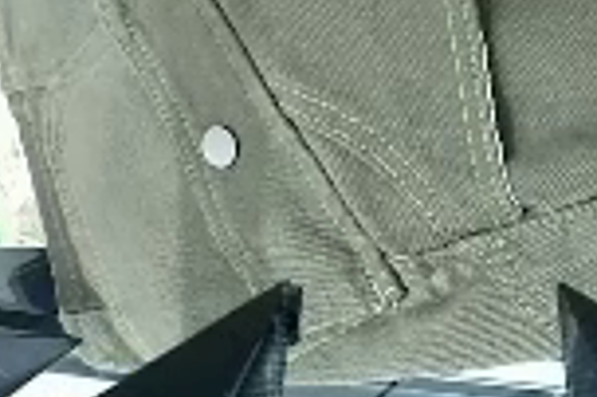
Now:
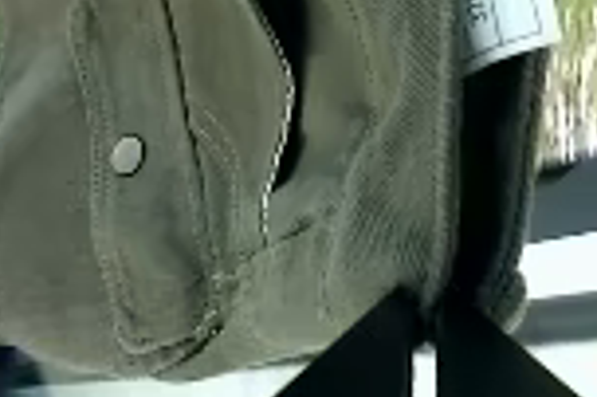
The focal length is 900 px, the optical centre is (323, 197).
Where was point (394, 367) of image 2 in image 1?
on the gripper
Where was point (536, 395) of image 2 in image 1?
on the gripper
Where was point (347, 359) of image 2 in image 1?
on the gripper
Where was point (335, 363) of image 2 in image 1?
on the gripper
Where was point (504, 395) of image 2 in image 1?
on the gripper
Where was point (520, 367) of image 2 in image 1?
on the gripper
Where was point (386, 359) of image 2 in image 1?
on the gripper
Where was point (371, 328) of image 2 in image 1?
on the gripper
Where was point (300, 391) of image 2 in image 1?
on the gripper
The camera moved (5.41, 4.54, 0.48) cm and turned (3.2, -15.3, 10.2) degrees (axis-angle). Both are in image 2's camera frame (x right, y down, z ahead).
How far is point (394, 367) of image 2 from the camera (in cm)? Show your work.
In image 1: it moves with the camera, so can't triangulate
Estimated depth: about 12.8 cm
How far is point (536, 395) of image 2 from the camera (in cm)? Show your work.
In image 1: it moves with the camera, so can't triangulate
Estimated depth: about 11.9 cm
